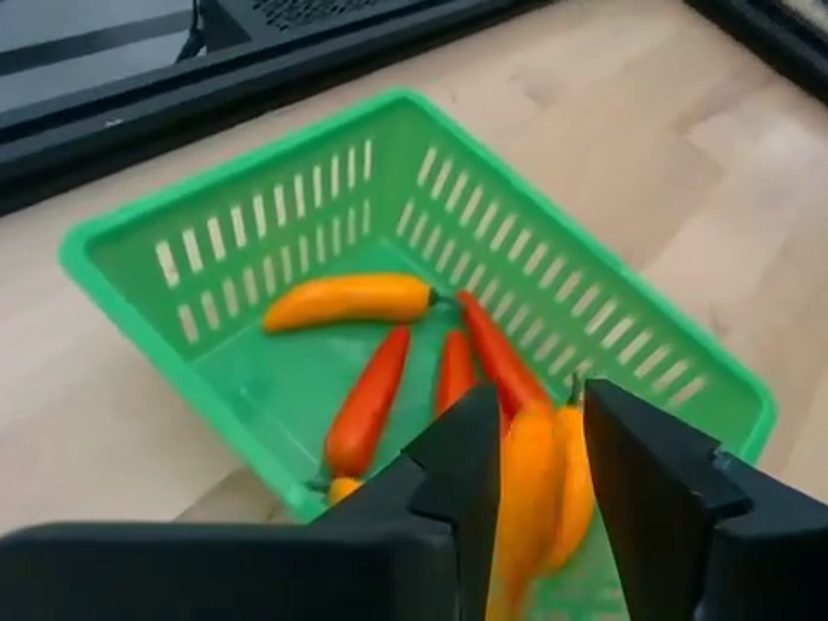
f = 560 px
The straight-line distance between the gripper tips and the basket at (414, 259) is 11.3 cm.
